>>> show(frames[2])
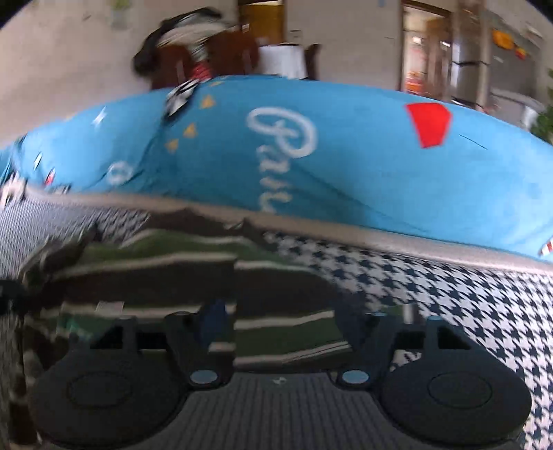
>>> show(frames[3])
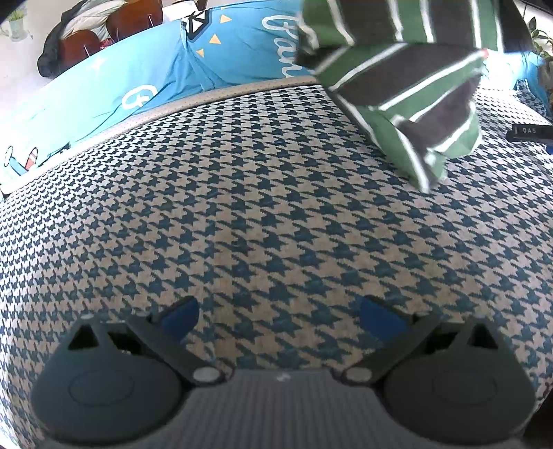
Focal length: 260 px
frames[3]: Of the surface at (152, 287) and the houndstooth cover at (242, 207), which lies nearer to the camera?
surface at (152, 287)

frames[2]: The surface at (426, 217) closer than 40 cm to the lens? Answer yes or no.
Yes.

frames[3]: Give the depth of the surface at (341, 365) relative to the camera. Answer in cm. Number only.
13.3

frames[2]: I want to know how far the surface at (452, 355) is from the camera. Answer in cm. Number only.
5.7

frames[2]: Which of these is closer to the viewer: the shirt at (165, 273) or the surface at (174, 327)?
surface at (174, 327)

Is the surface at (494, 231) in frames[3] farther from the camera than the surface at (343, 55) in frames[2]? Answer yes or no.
No.

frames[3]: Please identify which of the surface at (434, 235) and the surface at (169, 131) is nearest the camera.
surface at (434, 235)

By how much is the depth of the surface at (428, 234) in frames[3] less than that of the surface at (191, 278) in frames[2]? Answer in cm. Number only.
3.4

